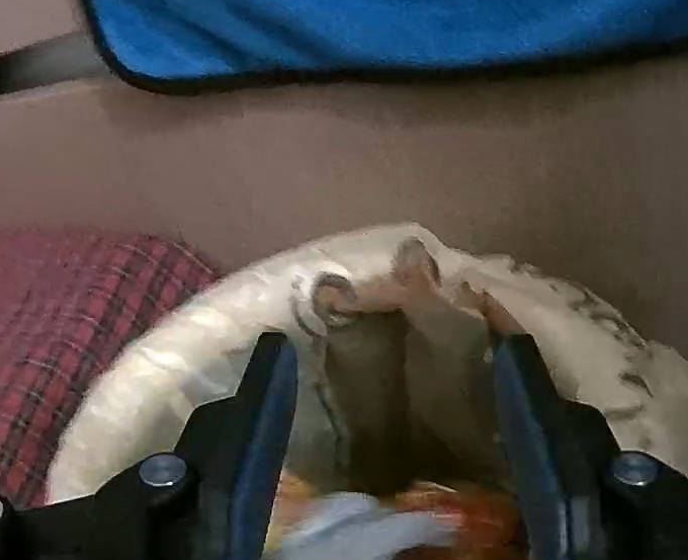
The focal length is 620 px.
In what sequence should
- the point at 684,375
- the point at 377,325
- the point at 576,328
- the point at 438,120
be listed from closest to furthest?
1. the point at 684,375
2. the point at 576,328
3. the point at 438,120
4. the point at 377,325

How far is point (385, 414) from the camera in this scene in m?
0.302

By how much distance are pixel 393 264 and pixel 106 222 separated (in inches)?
7.26

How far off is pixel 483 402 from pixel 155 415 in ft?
0.460

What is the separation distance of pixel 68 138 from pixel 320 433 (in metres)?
0.210

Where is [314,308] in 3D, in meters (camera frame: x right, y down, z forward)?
(-0.013, 0.013, 0.281)

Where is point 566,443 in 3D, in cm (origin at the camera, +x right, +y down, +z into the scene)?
(3.2, 2.5, 8.6)

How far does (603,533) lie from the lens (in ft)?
0.237

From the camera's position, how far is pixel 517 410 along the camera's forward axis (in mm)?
101

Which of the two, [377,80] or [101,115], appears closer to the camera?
[377,80]

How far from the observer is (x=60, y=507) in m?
0.081

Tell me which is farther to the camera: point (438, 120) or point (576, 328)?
point (438, 120)

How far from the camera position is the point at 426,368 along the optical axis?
0.277 m

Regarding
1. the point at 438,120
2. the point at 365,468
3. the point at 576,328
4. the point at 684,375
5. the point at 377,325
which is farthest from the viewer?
the point at 365,468

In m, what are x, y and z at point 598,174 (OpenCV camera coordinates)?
(0.106, -0.042, 0.241)

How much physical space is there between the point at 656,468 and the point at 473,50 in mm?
169

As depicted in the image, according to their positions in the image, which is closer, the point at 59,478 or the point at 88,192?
the point at 59,478

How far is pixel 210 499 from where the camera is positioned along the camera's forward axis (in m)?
0.080

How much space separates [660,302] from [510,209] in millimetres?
93

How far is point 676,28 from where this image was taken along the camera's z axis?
0.179 m

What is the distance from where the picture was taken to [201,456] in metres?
0.089

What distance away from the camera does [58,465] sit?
0.224 metres
